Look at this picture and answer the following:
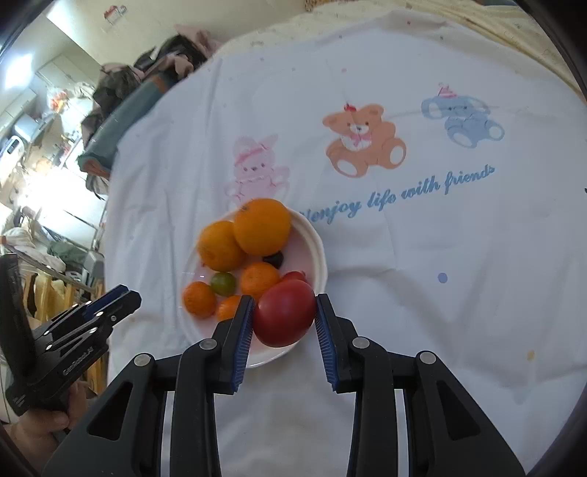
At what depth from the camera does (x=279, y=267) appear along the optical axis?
0.25 m

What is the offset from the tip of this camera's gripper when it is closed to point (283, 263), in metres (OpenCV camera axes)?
(-0.003, -0.015, 0.123)

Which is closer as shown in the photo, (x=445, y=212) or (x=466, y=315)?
(x=466, y=315)

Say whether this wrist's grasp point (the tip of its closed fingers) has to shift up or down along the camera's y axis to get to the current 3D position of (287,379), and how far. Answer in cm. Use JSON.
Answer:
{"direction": "down", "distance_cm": 9.8}

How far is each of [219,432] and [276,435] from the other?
77mm

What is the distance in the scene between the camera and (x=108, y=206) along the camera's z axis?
39.7cm

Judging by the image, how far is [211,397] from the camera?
55mm

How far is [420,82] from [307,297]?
389 millimetres

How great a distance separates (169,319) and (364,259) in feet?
0.86

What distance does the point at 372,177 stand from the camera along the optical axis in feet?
0.78

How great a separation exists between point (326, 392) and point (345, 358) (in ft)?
0.47

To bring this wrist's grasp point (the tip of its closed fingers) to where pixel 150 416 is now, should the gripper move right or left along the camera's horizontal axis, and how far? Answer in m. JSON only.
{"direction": "left", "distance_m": 0.041}

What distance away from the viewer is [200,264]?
294mm

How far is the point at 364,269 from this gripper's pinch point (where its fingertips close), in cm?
10.8

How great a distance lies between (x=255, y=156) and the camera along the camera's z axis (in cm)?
33.9

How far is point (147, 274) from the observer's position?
320mm

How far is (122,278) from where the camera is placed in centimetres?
34.8

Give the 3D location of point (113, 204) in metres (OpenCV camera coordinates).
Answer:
(-0.386, -0.089, 0.399)

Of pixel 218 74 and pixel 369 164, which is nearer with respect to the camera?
pixel 369 164

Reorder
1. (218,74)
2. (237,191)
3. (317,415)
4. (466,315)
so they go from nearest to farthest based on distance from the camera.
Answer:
(466,315) → (317,415) → (237,191) → (218,74)

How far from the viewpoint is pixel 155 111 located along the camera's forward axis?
49.5 cm

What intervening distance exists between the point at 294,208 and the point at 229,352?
217 mm

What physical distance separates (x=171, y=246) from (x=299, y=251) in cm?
21.8

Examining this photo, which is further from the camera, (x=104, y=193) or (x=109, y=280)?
(x=104, y=193)

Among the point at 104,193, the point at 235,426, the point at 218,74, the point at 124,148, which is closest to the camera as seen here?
the point at 235,426

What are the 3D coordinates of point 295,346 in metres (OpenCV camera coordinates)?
(0.011, 0.101, 0.206)

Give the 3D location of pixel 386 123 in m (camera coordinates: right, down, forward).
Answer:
(0.137, -0.163, 0.252)
